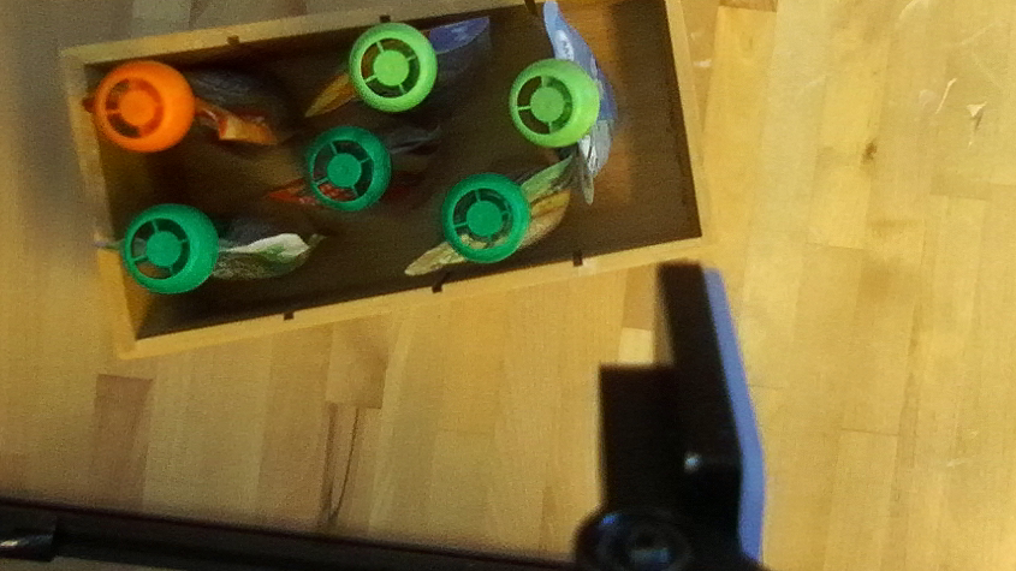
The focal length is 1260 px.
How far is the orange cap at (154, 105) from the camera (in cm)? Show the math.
Real span ≈ 3.6 cm
Edges: (90, 105), (194, 105)
Span in pixels = 194 - 90 = 104 px
Depth = focal length · real span / span in pixels = 1260 · 3.6 / 104 = 43.6 cm
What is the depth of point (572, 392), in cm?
62.2
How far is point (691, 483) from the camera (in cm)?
11.1
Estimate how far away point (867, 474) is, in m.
0.622
